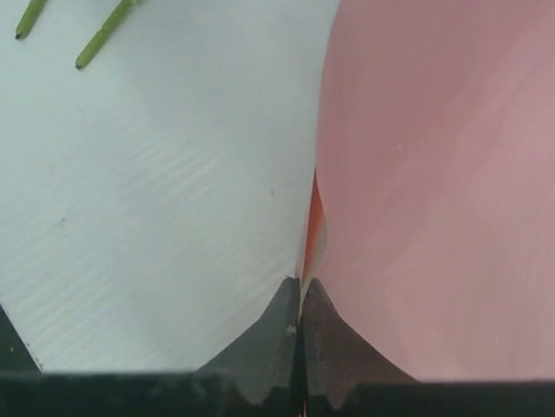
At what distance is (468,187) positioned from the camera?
0.755 feet

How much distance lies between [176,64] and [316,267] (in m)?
0.126

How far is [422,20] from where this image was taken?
0.253 m

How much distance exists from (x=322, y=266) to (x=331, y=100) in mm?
84

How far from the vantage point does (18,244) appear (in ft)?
0.764

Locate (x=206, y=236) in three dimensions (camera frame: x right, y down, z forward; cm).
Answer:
(-3.3, 1.4, 23.3)

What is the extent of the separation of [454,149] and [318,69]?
8.0 centimetres

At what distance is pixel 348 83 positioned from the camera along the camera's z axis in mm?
247

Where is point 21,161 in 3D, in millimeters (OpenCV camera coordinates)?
(-123, -22, 243)

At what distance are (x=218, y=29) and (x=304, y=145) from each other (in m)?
0.077

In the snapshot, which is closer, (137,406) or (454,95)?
(137,406)

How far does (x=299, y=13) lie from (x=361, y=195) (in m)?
0.104

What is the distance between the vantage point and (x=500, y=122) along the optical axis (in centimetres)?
23.8

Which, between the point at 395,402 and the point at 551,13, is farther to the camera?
the point at 551,13

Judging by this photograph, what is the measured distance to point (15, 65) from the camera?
0.255 m

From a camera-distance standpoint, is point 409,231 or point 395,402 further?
point 409,231

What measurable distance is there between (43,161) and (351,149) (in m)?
0.150

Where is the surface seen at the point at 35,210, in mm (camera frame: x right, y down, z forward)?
(-114, 1, 237)

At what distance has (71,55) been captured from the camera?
0.842ft

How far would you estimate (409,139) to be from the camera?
239 millimetres

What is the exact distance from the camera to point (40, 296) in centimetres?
22.7
